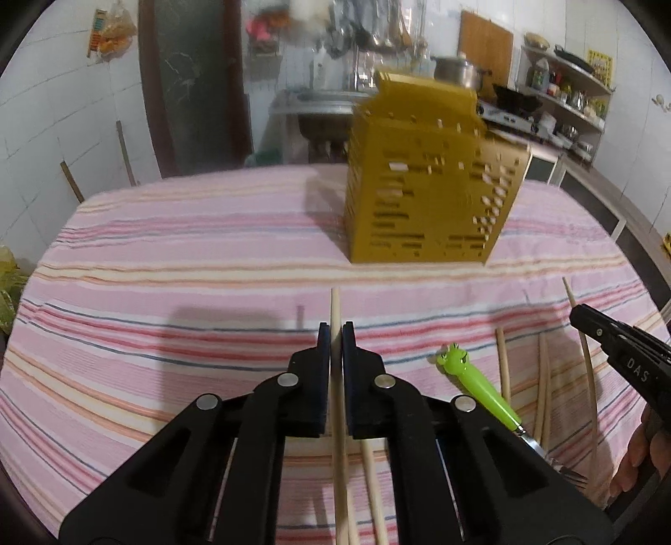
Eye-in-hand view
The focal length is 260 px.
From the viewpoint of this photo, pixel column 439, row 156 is 17 centimeters away.
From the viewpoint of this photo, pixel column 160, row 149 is 124 centimeters away.
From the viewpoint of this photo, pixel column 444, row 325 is 19 centimeters away.
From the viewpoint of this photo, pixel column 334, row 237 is 26 centimeters away.
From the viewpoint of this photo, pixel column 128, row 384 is 13 centimeters away.
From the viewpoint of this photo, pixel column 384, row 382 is 7 centimeters away.
